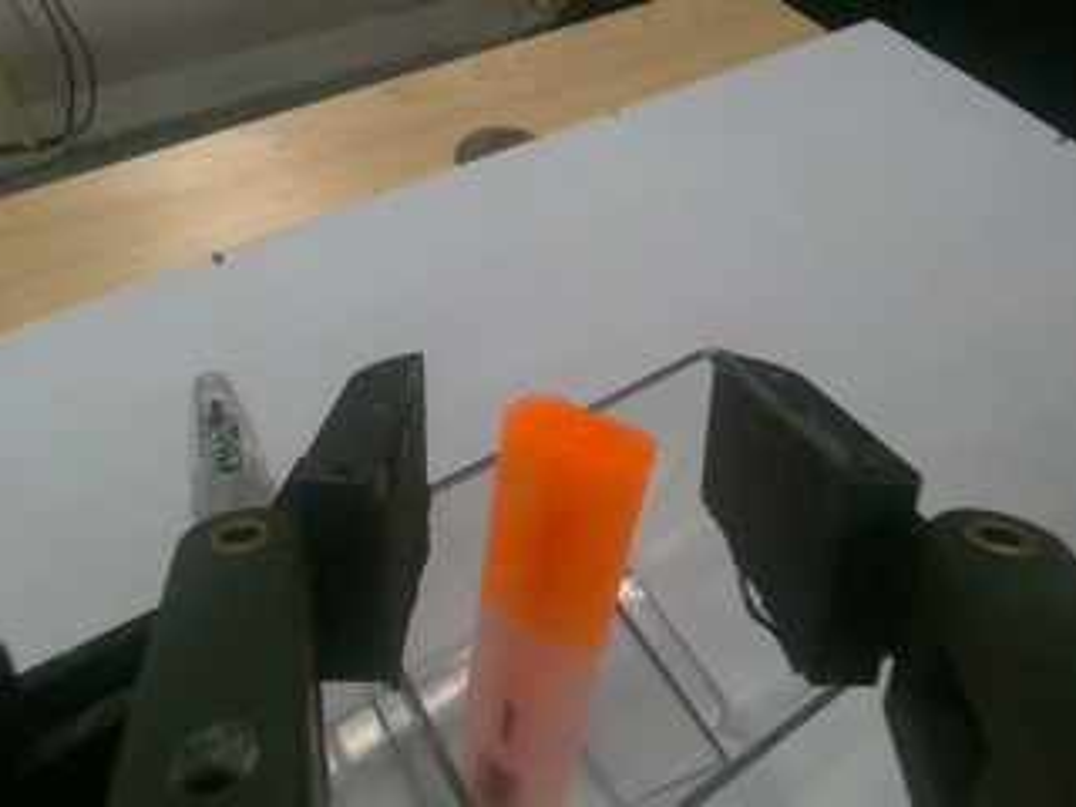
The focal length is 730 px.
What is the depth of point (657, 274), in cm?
29.8
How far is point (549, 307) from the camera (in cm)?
28.4
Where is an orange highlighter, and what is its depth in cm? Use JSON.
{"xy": [576, 458], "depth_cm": 11.1}
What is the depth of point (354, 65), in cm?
157.3
